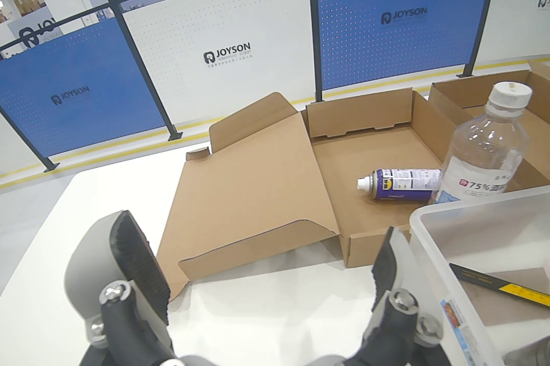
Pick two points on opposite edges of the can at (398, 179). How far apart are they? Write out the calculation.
True size ~ 4.5 cm
Opposite edges: (398, 168), (398, 200)
Apparent size = 200 - 168 = 32 px
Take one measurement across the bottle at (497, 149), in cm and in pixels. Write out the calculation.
True size ~ 6.5 cm
Opposite edges: (453, 135), (522, 158)
Apparent size = sqrt((522 - 453)**2 + (158 - 135)**2) = 73 px
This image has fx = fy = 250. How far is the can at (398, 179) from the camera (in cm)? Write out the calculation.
Depth = focal length * true size / apparent size = 250 * 4.5 / 32 = 35.2 cm
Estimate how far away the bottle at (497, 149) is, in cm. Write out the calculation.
Depth = focal length * true size / apparent size = 250 * 6.5 / 73 = 22.3 cm
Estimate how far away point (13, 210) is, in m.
2.188
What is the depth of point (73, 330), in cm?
32.7
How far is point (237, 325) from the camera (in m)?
0.292
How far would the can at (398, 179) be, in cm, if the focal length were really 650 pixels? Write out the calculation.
Depth = focal length * true size / apparent size = 650 * 4.5 / 32 = 91.4 cm
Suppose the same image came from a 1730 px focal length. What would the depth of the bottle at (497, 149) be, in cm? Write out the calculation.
Depth = focal length * true size / apparent size = 1730 * 6.5 / 73 = 154.0 cm
